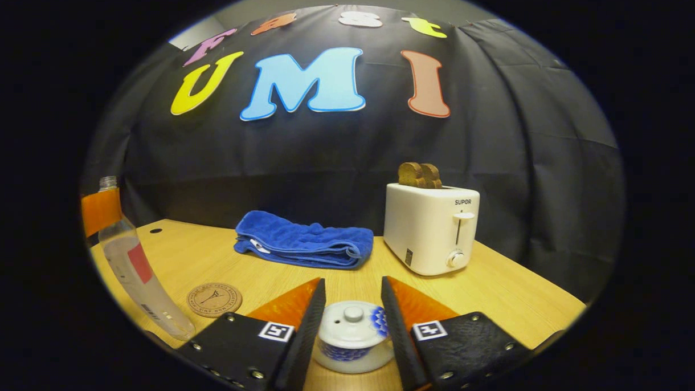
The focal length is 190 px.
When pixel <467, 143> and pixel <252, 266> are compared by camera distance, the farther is pixel <467, 143>.
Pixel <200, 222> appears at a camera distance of 46 centimetres.
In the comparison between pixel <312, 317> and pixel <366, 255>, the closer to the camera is pixel <312, 317>.
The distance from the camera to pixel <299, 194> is 45 centimetres.
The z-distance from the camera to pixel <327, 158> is 44 centimetres.
